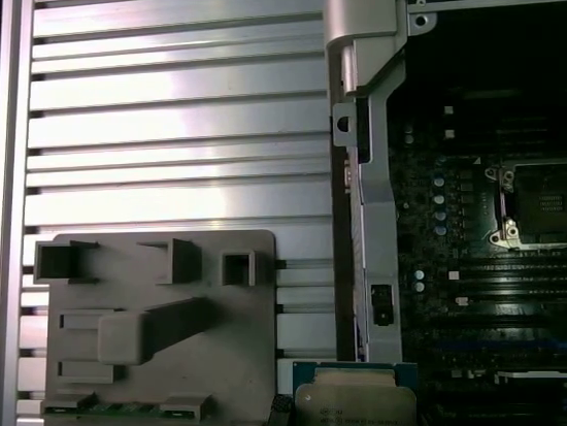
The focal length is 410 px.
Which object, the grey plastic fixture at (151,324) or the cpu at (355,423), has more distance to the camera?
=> Looks like the grey plastic fixture.
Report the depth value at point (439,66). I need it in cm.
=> Around 28.0 cm.
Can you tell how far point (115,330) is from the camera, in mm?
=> Maybe 234 mm.
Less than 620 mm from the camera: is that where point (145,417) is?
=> Yes
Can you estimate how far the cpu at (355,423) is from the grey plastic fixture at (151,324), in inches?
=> Estimated: 6.2 in.
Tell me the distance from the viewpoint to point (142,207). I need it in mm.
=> 399 mm from the camera.
